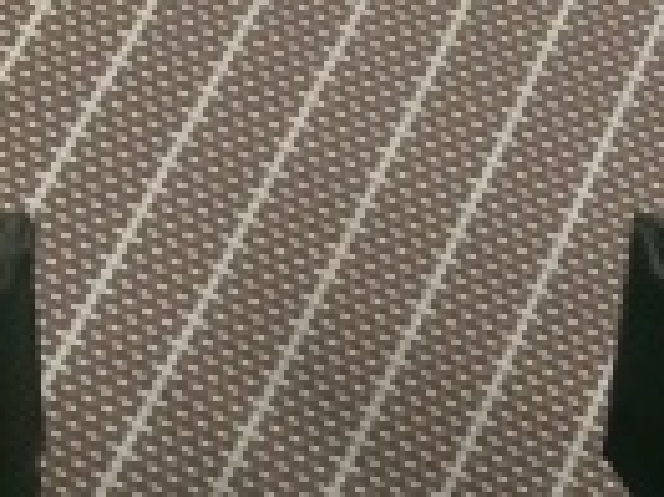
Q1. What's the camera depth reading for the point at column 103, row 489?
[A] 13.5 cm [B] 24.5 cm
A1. A

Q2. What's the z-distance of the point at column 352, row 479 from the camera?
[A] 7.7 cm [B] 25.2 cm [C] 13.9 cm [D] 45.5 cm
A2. C

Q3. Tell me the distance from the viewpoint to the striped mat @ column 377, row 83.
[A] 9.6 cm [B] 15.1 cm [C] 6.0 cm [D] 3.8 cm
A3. B

